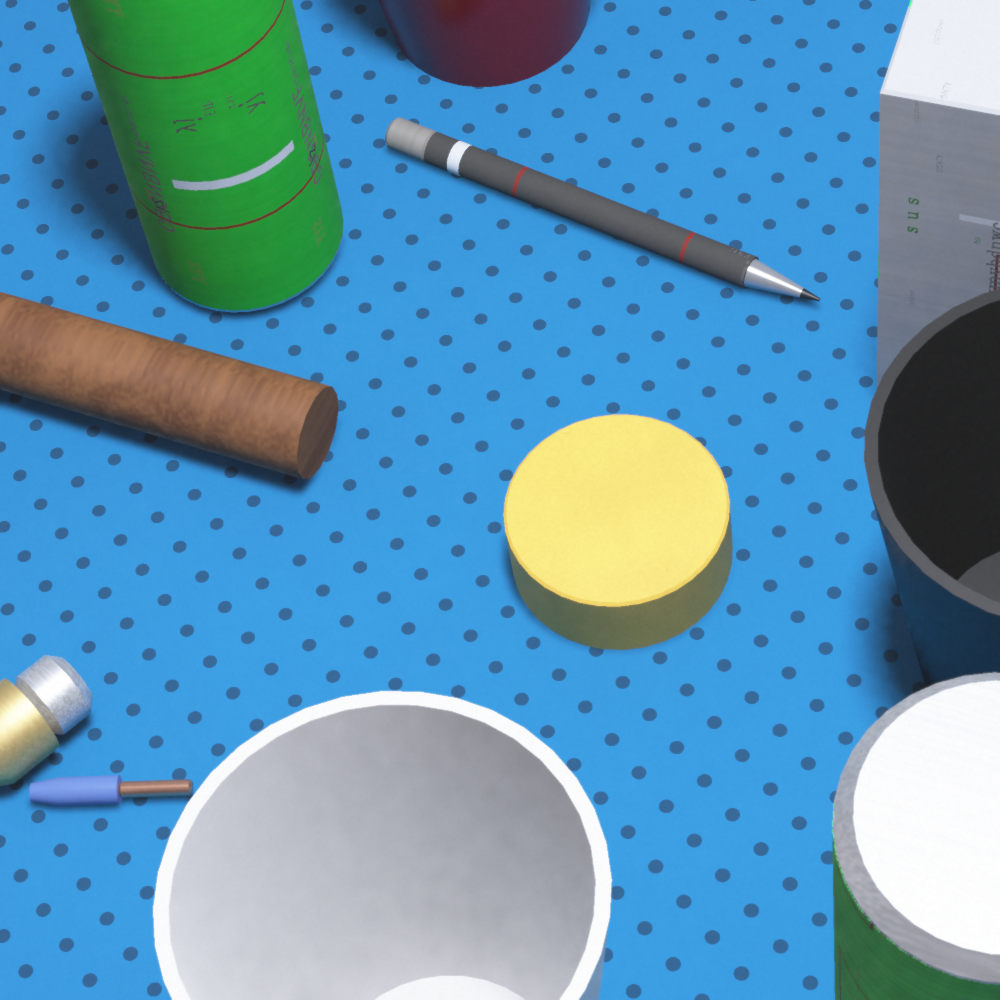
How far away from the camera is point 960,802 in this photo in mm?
571

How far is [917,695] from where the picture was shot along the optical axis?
23.11 inches

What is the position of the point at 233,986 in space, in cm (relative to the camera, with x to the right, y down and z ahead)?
(-5.6, 10.2, 62.4)

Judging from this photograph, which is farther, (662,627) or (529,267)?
(529,267)

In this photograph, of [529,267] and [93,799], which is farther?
[529,267]

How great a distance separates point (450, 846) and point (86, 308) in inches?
9.08

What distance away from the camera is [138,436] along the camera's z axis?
78.5 centimetres

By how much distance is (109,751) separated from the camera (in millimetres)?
736

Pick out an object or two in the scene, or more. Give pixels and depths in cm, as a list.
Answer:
- cylinder (619,531): 72.8 cm
- plug (38,714): 72.1 cm

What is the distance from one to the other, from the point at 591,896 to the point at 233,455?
0.214m

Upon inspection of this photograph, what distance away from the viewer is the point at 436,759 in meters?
0.621

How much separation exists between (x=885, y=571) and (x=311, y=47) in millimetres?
237

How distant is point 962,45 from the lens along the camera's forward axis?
66.1cm

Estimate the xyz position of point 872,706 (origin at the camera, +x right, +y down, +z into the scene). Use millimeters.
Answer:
(90, 50, 721)

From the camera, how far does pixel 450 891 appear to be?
26.04 inches

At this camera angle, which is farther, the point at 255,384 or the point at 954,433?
the point at 255,384

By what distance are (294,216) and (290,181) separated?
0.013m

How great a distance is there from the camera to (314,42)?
853mm
